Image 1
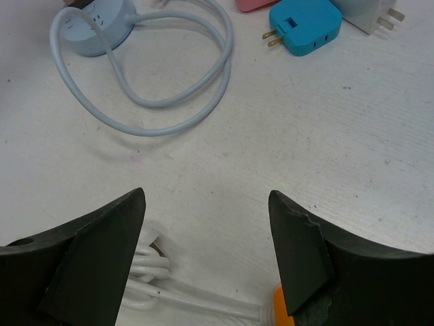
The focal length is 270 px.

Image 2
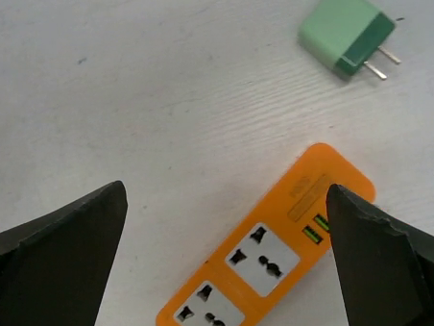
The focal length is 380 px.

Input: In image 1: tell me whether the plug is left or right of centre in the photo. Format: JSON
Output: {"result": "right"}
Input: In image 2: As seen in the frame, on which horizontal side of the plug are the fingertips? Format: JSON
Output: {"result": "left"}
